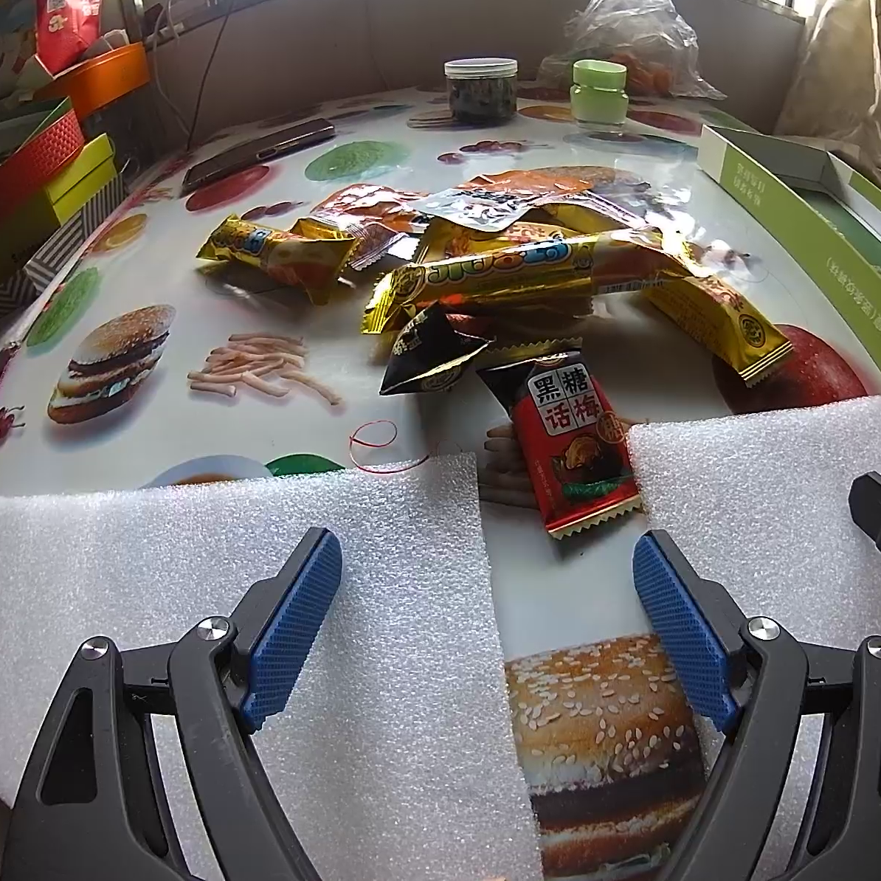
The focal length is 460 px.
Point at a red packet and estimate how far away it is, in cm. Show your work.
Location: (570, 436)
Edges: (533, 359), (603, 520)
Span in the image = √((603 - 533)² + (520 - 359)²) = 176 px
Real span ≈ 5.3 cm
Depth = focal length · real span / span in the image = 460 · 5.3 / 176 = 13.9 cm
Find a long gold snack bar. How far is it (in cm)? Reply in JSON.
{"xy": [714, 313], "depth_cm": 15.9}
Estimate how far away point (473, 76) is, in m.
0.333
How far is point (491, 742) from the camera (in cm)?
8.8
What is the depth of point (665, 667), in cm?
10.1
